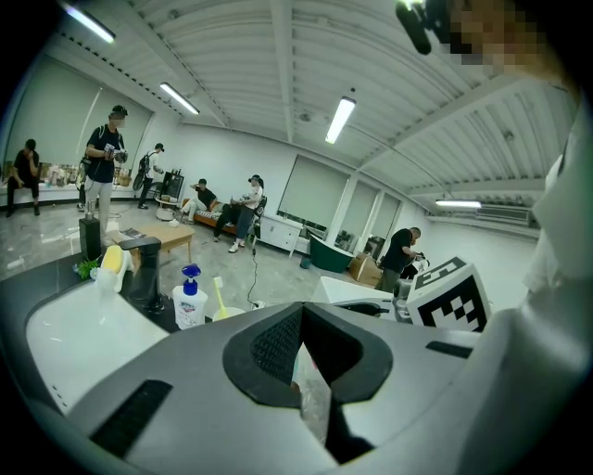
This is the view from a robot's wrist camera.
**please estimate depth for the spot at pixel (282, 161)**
Around 3.4m

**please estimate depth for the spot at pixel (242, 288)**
Around 1.6m

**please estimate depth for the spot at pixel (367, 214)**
Around 3.7m

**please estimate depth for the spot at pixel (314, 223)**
Around 3.7m

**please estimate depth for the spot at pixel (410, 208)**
Around 3.6m

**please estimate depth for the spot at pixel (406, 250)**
Around 1.6m

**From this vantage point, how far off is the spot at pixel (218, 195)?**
Around 3.4m

